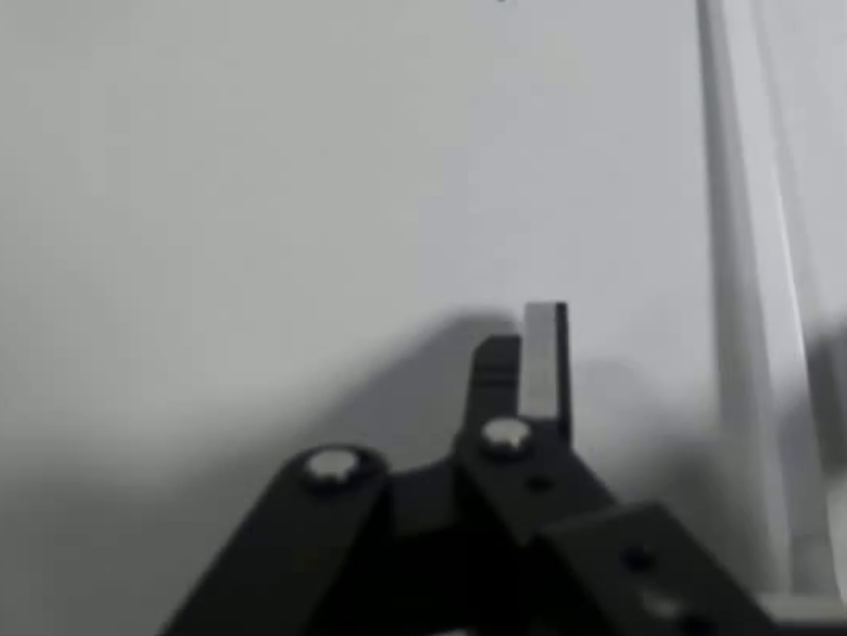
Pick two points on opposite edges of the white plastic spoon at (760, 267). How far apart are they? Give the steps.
Real size ≈ 1.2 cm
Opposite edges: (718, 273), (792, 263)
Apparent size = sqrt((792 - 718)^2 + (273 - 263)^2) = 75 px
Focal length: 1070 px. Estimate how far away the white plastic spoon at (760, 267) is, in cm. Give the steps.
Depth = focal length * real size / apparent size = 1070 * 1.2 / 75 = 17.1 cm
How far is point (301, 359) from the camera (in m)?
0.168
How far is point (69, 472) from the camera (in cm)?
16.5
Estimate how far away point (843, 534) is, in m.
0.173
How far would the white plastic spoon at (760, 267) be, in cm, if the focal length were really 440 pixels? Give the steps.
Depth = focal length * real size / apparent size = 440 * 1.2 / 75 = 7.0 cm
